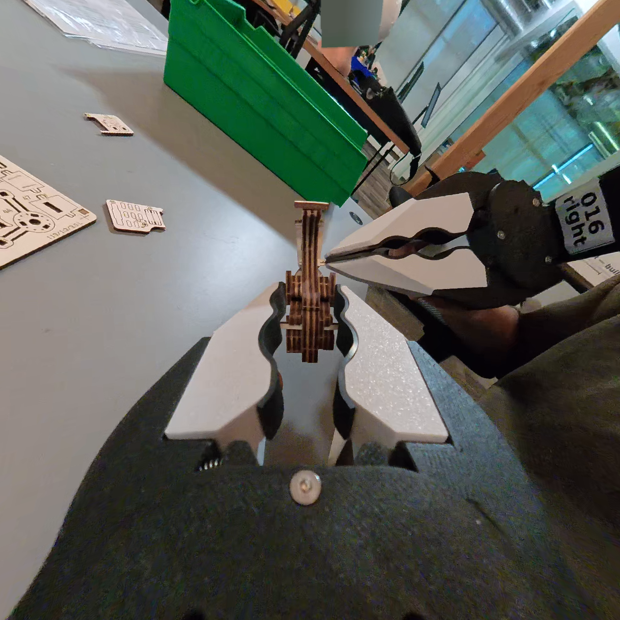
the green bin at column 261, row 100 depth (from camera) (millimeters) ... 326
the small dark-brown layered wooden model at column 310, row 321 z-depth (millimeters) ... 138
the grey table at column 116, row 319 depth from viewpoint (millimeters) ... 151
farther from camera (the point at column 552, row 28 vs the point at column 345, row 62) ... point at column 552, row 28
the green bin at column 261, row 100 / the grey table at column 116, row 319 distance (millimeters) ... 325
